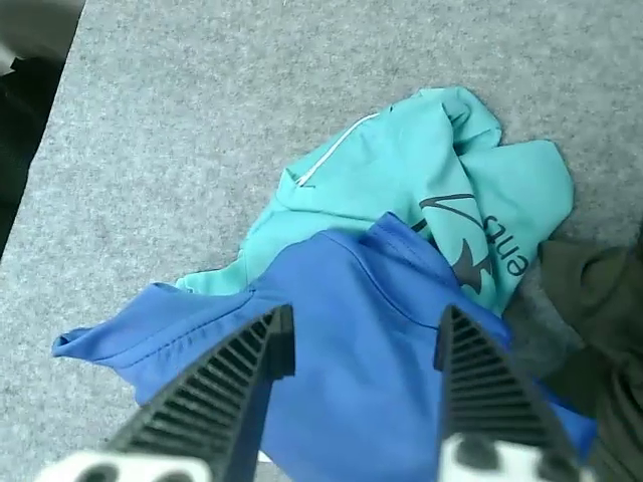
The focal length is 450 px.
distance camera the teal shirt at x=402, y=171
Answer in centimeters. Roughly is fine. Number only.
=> 28
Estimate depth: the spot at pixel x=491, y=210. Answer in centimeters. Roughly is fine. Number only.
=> 29
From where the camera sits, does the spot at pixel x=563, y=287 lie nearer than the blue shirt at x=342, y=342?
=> Nope.
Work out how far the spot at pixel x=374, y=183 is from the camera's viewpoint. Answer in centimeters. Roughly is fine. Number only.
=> 30
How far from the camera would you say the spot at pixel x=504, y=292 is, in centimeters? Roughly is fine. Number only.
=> 28
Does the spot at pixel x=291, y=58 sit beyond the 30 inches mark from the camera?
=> Nope.
